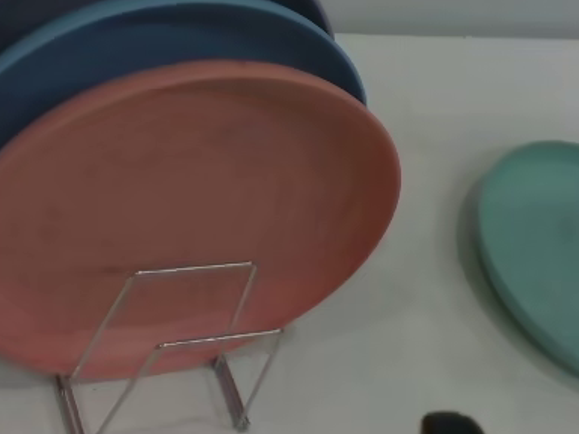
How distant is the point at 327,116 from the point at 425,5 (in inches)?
15.04

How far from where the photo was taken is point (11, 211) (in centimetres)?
35.5

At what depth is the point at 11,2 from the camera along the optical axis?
353mm

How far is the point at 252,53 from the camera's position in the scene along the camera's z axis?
0.38 metres

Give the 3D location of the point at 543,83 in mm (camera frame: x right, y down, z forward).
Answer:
(201, -105, 744)

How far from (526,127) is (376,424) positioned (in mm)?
303

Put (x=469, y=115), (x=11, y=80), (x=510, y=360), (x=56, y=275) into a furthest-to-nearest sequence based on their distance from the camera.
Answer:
(x=469, y=115) → (x=510, y=360) → (x=56, y=275) → (x=11, y=80)

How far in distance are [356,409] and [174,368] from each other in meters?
0.10

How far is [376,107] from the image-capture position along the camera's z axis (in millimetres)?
659

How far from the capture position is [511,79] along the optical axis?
733 mm

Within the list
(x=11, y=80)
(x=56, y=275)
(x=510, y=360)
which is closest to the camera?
(x=11, y=80)

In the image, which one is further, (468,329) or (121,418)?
(468,329)

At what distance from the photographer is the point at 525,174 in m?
0.65

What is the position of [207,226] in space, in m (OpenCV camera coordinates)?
(-0.037, 0.004, 0.414)

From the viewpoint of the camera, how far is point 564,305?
595 millimetres

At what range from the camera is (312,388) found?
19.65 inches

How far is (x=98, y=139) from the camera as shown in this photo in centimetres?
34.0

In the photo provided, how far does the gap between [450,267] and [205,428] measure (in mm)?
205

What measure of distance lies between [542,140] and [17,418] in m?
0.44

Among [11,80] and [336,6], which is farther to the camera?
[336,6]

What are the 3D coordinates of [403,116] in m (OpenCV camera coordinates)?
(0.081, -0.071, 0.662)

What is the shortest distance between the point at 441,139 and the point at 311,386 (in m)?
0.24

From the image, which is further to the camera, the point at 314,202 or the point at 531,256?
the point at 531,256
